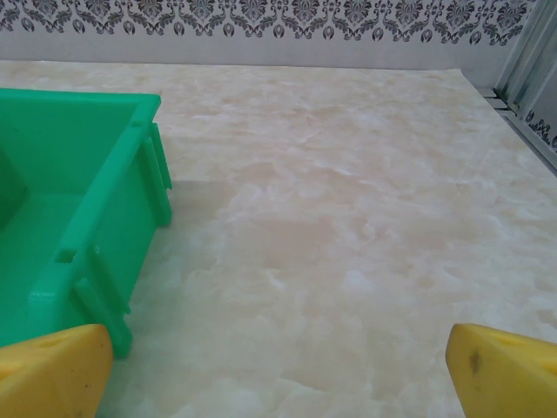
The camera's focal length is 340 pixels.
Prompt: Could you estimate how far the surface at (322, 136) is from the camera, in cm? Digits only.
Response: 32.1

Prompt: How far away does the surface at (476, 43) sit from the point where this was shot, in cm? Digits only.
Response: 41.7

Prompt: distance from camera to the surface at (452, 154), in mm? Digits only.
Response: 307

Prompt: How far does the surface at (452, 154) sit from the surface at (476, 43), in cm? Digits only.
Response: 20.9

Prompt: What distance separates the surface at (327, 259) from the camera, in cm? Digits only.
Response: 21.9

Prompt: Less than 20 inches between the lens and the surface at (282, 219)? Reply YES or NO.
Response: YES

